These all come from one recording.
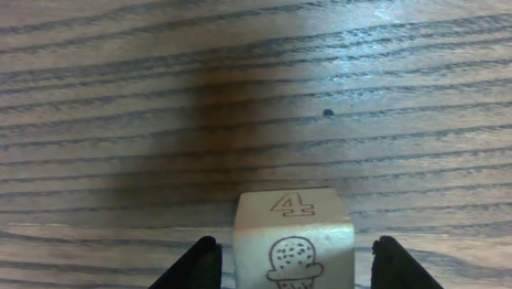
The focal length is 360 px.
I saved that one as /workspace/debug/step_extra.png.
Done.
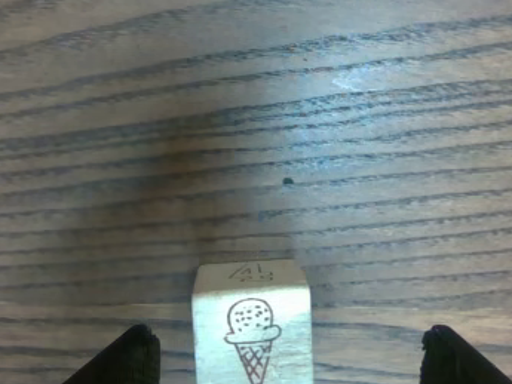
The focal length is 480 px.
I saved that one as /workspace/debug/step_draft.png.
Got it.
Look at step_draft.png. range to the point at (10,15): 14.2 cm
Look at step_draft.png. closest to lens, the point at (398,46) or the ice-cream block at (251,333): the ice-cream block at (251,333)
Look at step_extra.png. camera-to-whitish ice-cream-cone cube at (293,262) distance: 8.9 cm
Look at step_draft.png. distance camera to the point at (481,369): 7.3 cm
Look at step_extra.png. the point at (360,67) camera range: 10.8 cm
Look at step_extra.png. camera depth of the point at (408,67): 10.8 cm
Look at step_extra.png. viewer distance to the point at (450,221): 11.6 cm
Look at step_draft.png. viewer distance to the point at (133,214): 14.9 cm
